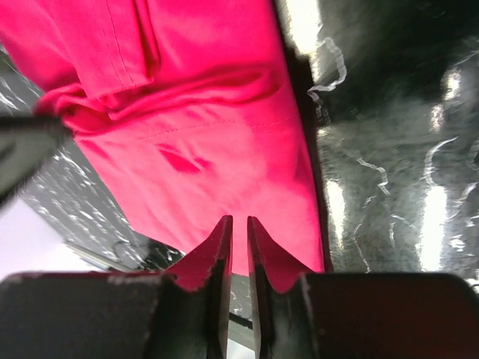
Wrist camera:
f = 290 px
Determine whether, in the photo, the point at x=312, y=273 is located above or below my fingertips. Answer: Below.
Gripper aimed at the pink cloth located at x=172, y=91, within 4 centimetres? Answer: No.
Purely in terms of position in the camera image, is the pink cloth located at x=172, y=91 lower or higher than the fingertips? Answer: Higher.
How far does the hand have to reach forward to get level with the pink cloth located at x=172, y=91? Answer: 5 centimetres.
